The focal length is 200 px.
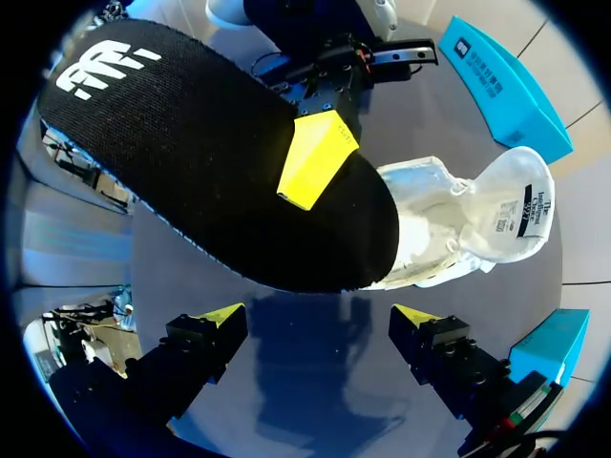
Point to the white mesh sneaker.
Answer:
(433, 223)

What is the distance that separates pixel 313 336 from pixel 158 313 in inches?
8.54

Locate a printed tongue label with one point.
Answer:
[528,205]

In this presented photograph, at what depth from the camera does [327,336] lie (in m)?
0.202

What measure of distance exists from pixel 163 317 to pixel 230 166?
265 millimetres

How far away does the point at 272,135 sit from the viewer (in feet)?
0.224

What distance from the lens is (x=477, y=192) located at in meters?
0.118

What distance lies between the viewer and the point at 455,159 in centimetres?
23.9

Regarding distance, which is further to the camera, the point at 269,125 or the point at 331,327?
the point at 331,327

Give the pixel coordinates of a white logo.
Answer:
(100,62)

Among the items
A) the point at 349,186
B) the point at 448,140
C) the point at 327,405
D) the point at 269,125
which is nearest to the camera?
the point at 269,125

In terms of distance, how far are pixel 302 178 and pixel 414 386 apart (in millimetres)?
291

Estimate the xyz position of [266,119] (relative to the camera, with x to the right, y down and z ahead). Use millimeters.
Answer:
(-20, -43, 65)

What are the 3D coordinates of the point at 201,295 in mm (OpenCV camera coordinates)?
(-140, 72, 203)

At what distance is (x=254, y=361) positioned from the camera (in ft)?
0.637

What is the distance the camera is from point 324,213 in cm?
8.9

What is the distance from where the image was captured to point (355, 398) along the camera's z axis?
0.189 m

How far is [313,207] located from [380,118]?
0.780ft

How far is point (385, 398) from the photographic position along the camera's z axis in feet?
0.620

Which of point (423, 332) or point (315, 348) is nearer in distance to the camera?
point (423, 332)
